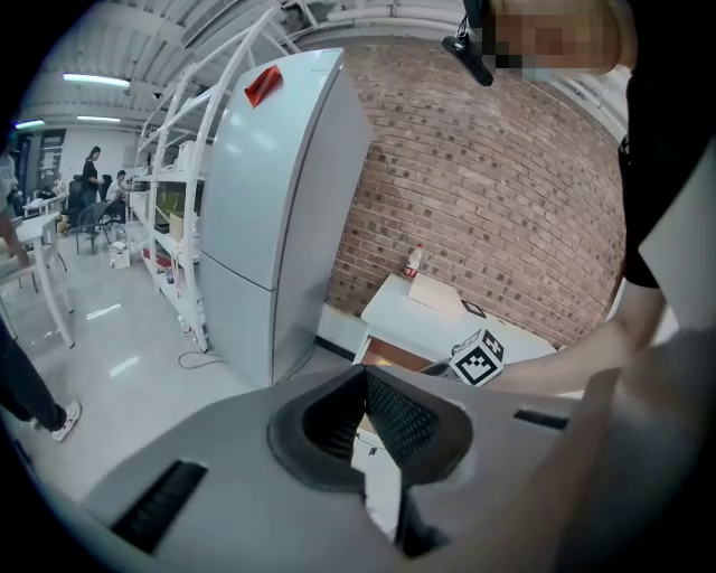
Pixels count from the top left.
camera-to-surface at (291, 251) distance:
58.7 cm
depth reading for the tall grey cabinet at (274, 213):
46.1 cm
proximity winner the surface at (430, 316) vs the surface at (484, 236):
The surface at (430, 316)
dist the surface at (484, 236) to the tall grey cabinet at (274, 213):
102.8 cm
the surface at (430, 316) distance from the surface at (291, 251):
58.1 cm
